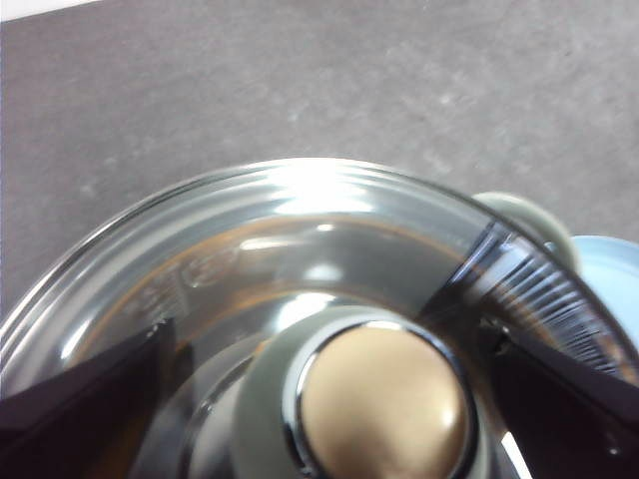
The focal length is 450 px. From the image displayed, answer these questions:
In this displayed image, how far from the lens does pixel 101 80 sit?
0.419 m

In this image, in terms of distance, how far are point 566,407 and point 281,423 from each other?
6.1 centimetres

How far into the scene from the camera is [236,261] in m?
0.198

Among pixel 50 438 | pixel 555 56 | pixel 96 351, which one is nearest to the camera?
pixel 50 438

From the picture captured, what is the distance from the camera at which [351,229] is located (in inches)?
8.10

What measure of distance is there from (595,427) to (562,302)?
111 millimetres

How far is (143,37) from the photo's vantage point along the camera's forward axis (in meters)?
0.456

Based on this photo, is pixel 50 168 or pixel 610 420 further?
pixel 50 168

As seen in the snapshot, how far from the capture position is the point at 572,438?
91mm

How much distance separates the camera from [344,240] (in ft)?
0.675

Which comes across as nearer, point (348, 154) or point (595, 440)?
point (595, 440)

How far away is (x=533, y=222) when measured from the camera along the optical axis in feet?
0.791

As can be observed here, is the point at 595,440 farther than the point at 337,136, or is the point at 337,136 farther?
the point at 337,136

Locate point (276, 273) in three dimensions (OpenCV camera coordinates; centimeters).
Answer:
(-2.3, 1.5, 20.3)

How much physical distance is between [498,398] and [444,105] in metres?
0.383

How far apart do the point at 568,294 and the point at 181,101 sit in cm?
35.9

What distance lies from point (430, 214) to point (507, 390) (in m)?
0.103

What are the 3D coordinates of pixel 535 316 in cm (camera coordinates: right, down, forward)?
(8.6, 3.2, 18.8)

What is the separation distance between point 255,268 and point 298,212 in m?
0.032

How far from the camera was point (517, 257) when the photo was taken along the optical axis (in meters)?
0.194

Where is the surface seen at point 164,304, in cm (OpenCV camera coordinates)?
(-6.6, 2.7, 18.5)

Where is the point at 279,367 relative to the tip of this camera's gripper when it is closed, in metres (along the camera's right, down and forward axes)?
(-0.012, 0.005, -0.018)

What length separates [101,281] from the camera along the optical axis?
17.8cm

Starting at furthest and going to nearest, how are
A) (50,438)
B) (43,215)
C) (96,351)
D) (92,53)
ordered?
(92,53)
(43,215)
(96,351)
(50,438)

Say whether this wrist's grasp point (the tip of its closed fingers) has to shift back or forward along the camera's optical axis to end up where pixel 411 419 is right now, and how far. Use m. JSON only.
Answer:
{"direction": "back", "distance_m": 0.031}

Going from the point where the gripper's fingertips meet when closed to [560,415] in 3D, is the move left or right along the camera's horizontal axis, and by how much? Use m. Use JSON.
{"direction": "right", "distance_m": 0.049}

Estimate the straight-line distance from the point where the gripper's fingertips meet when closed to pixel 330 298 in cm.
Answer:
7.1
